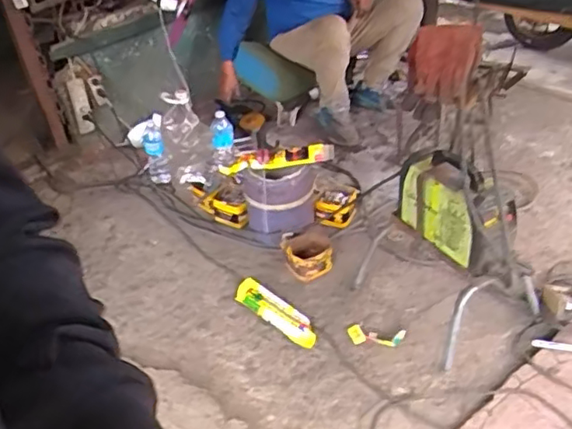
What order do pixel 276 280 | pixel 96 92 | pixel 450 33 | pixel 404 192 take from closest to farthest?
pixel 450 33 < pixel 404 192 < pixel 276 280 < pixel 96 92

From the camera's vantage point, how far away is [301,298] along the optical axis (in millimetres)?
1780

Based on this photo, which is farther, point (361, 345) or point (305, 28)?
point (305, 28)

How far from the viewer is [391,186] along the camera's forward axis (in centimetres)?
209.7

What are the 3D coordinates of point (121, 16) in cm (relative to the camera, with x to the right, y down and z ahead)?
(-60.2, -72.4, 217.3)

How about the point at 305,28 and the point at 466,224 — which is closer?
the point at 466,224

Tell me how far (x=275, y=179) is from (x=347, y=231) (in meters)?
0.322

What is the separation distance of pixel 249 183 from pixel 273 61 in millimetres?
736

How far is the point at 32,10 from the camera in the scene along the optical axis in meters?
1.986

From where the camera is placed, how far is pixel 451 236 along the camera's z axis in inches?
59.72

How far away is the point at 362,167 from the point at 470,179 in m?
0.904

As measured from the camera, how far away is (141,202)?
7.066 ft

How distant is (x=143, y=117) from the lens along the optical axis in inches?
89.59

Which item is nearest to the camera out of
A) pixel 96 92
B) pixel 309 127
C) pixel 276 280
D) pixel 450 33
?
pixel 450 33

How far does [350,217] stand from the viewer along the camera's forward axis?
2022 millimetres

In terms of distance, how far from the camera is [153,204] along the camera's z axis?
2.165 metres

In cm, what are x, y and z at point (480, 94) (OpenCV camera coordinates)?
(48.8, -30.1, 148.8)

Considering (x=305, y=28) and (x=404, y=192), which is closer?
(x=404, y=192)

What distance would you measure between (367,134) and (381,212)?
64.9 cm

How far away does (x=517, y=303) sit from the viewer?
1.711m

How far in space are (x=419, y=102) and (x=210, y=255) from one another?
32.99 inches

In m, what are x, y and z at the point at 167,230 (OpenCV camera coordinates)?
(-0.400, 0.054, 2.004)

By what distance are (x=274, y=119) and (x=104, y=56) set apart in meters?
0.734
